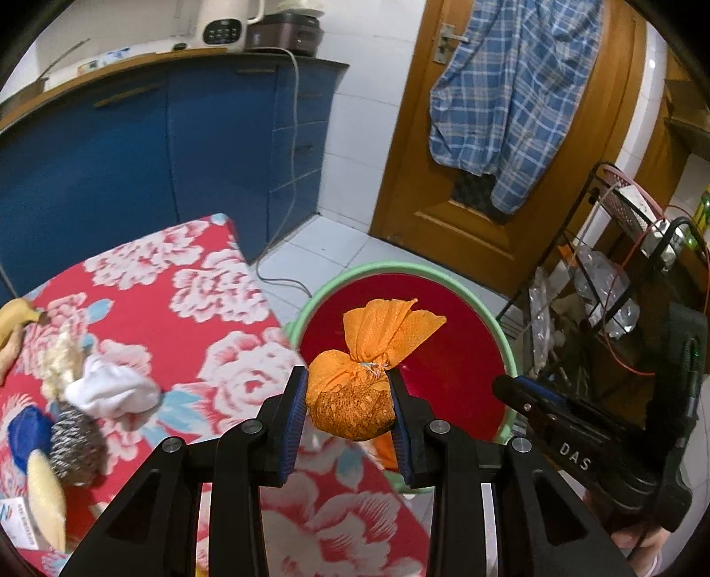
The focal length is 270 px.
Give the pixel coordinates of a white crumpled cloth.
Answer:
[111, 391]

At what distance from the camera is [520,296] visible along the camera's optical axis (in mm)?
909

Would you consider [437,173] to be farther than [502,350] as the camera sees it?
Yes

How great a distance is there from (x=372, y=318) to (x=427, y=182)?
106.3 centimetres

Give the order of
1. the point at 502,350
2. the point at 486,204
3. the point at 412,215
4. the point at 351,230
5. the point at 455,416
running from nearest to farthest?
the point at 502,350 → the point at 455,416 → the point at 486,204 → the point at 412,215 → the point at 351,230

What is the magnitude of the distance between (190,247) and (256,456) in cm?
29.1

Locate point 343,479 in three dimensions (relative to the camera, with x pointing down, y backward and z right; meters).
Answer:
(0.117, -0.155, -0.003)

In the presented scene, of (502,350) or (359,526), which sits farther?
(502,350)

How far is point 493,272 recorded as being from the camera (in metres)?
1.139

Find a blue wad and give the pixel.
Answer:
(27, 435)

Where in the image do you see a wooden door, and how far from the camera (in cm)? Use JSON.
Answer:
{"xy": [444, 187], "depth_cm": 100.0}

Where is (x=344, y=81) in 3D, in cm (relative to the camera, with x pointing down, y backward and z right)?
(-92.7, -86.7, -2.0)

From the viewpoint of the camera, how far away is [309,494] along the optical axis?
14.5cm

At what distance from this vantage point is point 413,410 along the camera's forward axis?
8.7 cm

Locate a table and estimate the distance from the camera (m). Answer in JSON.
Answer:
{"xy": [147, 306], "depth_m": 0.215}

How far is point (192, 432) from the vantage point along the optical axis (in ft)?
0.506

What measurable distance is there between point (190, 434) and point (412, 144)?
1122 millimetres

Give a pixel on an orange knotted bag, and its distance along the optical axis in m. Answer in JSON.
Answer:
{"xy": [355, 395], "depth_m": 0.106}

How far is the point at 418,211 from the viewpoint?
112.4cm

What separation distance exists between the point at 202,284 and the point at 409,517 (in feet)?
0.888

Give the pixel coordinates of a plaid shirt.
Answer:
(510, 89)

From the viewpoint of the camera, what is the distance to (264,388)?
190mm

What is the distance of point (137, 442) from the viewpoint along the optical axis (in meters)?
0.136
